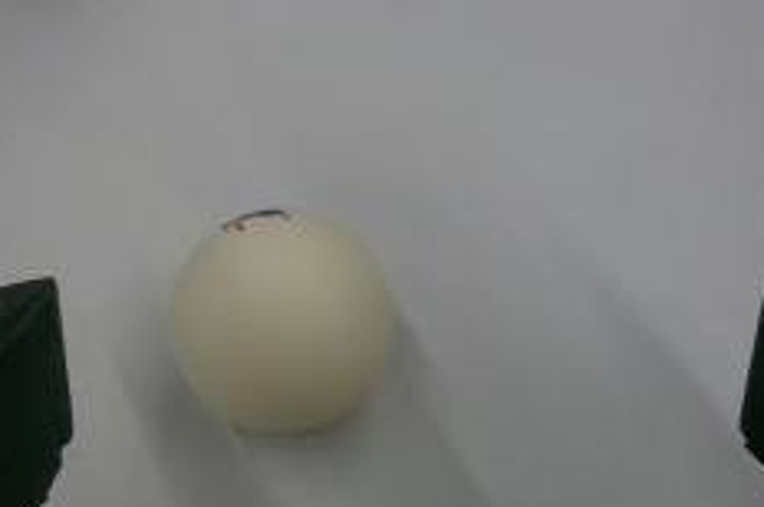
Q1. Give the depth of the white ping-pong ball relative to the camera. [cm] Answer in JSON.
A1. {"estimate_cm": 11.3}

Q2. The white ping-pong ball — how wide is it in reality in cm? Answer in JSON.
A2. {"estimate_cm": 3.9}

